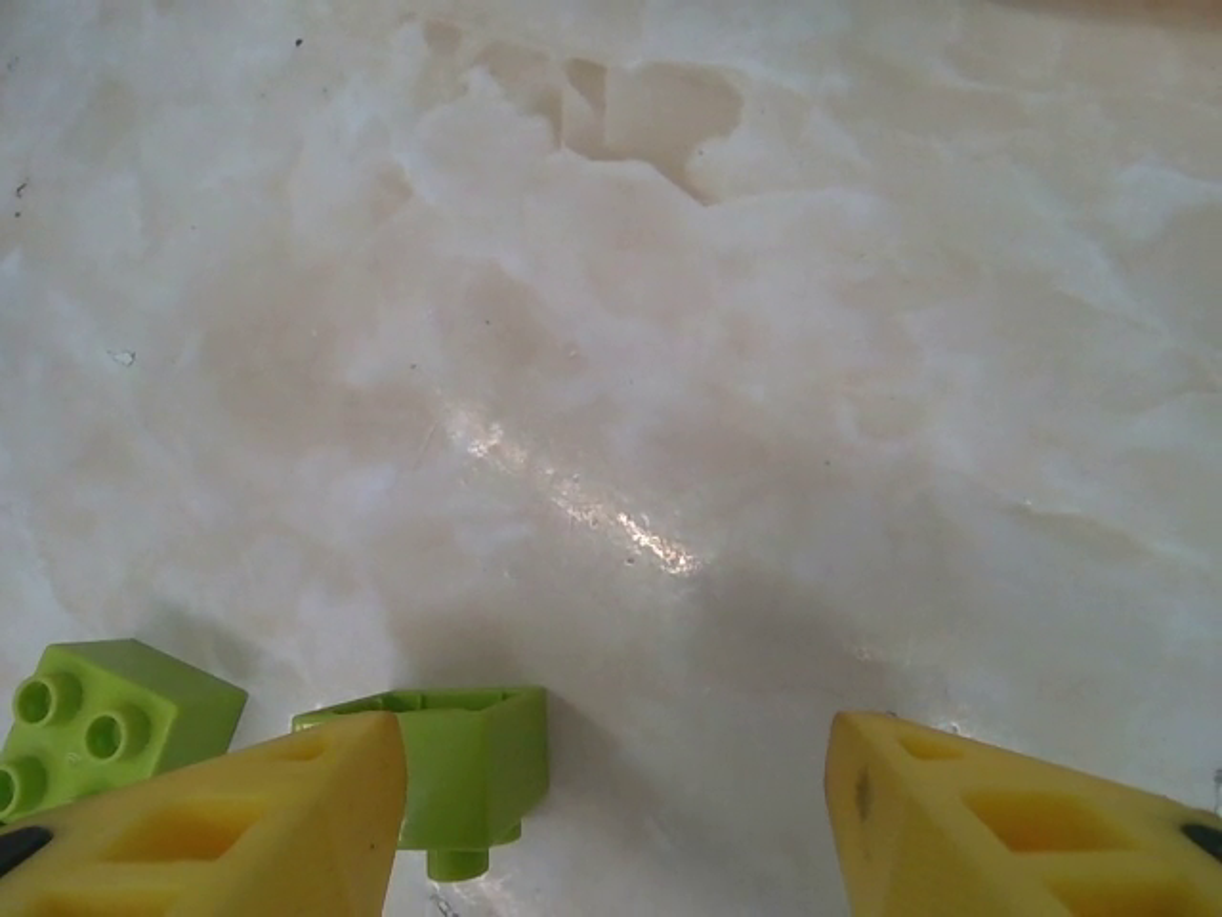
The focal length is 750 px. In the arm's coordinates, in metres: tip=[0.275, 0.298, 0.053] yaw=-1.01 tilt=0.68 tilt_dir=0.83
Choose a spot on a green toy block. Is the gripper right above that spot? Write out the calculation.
Green toy block: at (105, 719)
Spot straight below the gripper: (665, 711)
Error right in the image ≈ -0.096 m
Error up in the image ≈ -0.001 m
Image right, in the arm's axes = (cos(yaw), sin(yaw)) = (cos(-1.01), sin(-1.01)) = (0.532, -0.847)
Image up, in the arm's axes = (-sin(yaw), cos(yaw)) = (0.847, 0.532)
Move = error right × image right + error up × image up = -0.096 × (0.532, -0.847) + (-0.001) × (0.847, 0.532) = (-0.052, 0.081) m
New position = tip + move = (0.275, 0.298) + (-0.052, 0.081) = (0.223, 0.379) m
Length of the move = √((-0.052)² + 0.081²) = 0.096 m
Lined up (within 0.02 m)? 0.096 ≥ 0.02, so no
